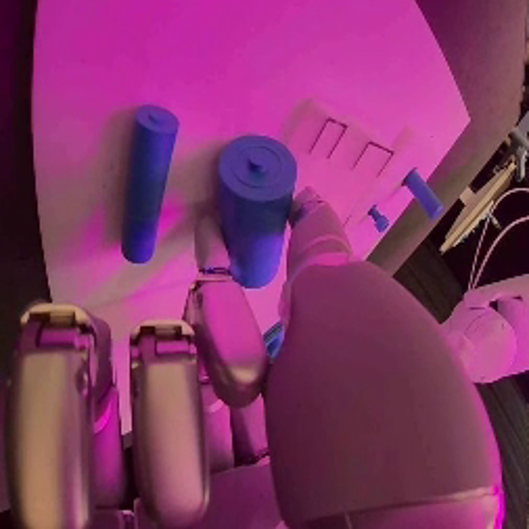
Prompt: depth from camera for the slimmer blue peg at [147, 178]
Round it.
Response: I'd estimate 8cm.

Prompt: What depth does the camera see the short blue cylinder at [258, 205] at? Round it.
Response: I'd say 10cm.

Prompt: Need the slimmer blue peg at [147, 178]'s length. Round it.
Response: 5cm.

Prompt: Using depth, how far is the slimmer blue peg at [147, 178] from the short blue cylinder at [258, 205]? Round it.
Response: About 4cm.

